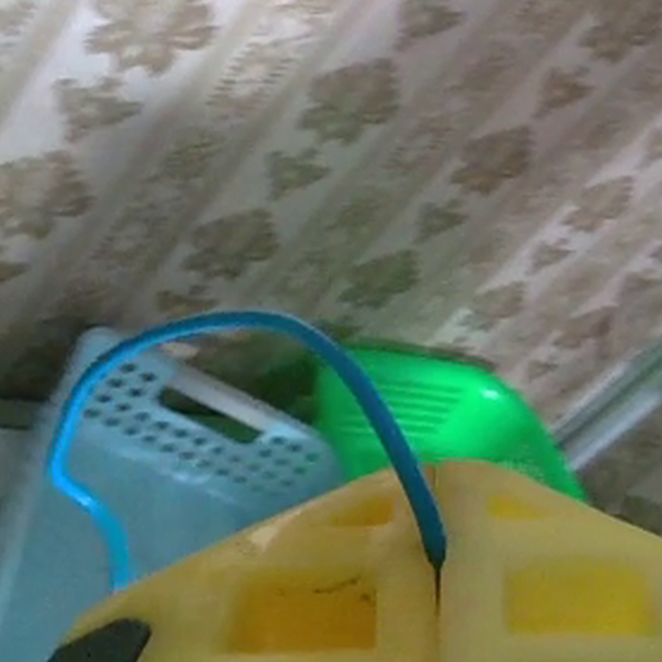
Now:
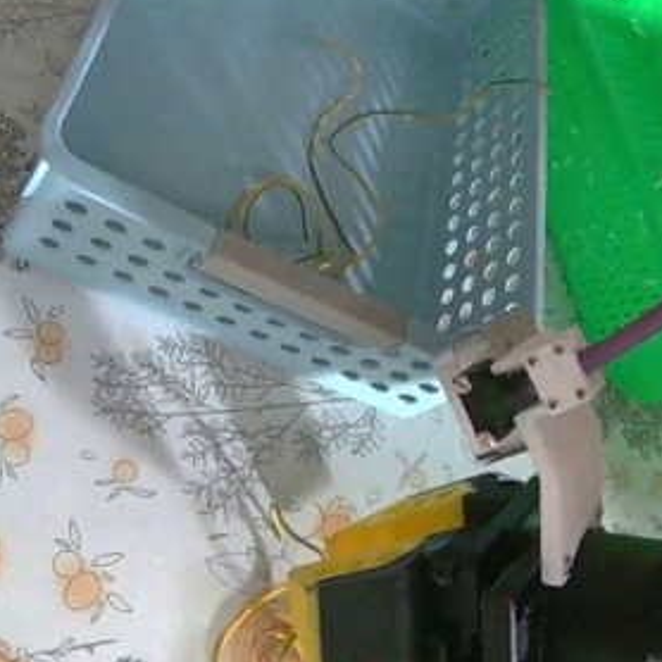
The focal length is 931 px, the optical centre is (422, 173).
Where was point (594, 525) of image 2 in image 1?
out of view
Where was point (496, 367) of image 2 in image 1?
out of view
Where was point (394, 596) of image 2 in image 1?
out of view
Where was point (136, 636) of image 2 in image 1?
out of view
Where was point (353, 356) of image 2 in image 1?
out of view
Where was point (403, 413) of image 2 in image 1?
out of view
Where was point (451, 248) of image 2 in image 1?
out of view
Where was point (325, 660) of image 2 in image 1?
out of view
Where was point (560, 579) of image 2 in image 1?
out of view
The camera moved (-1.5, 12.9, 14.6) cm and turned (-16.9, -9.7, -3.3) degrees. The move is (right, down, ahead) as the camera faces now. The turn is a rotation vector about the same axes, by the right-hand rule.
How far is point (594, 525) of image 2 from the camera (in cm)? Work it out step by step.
In image 1: out of view, so can't triangulate
Depth by eye ≈ 29.7 cm
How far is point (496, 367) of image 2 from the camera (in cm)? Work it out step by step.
In image 1: out of view, so can't triangulate
Depth by eye ≈ 28.3 cm
